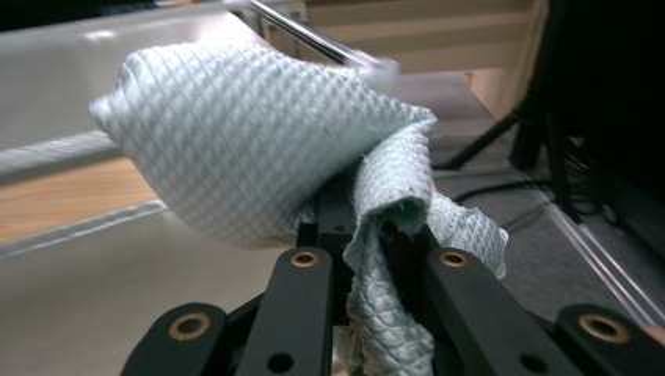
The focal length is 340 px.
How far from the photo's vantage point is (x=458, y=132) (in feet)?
5.846

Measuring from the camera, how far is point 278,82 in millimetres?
90

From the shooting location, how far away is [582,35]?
1117 mm

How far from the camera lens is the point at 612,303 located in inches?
37.44

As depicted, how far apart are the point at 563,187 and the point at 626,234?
0.772 ft

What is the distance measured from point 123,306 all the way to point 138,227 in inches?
4.17

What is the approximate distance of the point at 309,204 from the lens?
104 mm

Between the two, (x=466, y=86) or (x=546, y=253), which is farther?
(x=466, y=86)

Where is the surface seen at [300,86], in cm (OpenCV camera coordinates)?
(-0.8, -2.7, 9.0)

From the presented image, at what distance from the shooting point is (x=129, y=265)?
32.9 cm

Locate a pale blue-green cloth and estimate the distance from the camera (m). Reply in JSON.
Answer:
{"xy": [259, 149], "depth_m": 0.089}

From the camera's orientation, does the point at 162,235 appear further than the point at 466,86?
No

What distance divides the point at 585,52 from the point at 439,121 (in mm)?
796

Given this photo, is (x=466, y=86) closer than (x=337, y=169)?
No

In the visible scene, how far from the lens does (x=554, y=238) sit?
114.7cm

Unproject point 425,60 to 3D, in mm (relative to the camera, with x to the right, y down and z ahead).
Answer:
(437, -592, 1577)

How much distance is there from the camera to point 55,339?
10.68 inches

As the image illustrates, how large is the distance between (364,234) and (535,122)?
1485 millimetres
